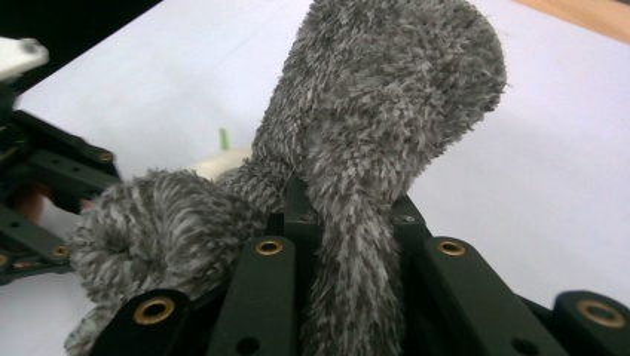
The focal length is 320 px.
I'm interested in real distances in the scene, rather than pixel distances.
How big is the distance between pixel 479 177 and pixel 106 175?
231mm

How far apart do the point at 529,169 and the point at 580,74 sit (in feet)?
0.294

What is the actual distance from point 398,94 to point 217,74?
26.3 centimetres

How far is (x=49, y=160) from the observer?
6.93 inches

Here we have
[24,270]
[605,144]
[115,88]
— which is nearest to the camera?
[24,270]

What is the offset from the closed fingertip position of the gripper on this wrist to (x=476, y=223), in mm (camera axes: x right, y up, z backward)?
(91, -22, -87)

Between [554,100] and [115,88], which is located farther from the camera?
[115,88]

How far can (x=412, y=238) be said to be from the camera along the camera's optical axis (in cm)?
7.8

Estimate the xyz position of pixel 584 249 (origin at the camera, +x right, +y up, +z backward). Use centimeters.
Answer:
(15.2, -4.1, -18.0)

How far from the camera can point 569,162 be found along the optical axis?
20.4 cm

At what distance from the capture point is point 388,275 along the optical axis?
0.072 metres

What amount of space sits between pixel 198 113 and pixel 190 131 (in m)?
0.019

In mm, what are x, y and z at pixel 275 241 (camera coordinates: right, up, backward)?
(-9, -15, -74)

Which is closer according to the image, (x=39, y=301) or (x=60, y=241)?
(x=60, y=241)

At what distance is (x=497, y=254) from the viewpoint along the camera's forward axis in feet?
0.618

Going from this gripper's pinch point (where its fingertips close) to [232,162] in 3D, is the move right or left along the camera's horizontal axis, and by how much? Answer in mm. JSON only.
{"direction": "left", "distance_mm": 71}

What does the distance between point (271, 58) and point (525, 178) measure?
0.231 metres

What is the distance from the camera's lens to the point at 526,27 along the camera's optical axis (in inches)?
10.24

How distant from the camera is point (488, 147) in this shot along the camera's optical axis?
220 mm

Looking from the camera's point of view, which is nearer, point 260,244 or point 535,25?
point 260,244

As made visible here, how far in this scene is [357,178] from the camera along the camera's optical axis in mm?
80

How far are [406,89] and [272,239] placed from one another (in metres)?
0.051

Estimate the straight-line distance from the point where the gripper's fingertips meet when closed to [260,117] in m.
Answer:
0.179

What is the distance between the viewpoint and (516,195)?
202 mm

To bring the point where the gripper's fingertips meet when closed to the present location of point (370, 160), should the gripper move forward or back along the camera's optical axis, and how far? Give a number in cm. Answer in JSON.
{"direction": "back", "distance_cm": 3.1}

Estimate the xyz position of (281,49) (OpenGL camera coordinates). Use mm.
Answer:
(-31, 122, -306)

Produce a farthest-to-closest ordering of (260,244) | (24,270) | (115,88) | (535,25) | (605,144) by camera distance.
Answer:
(115,88) → (535,25) → (605,144) → (24,270) → (260,244)
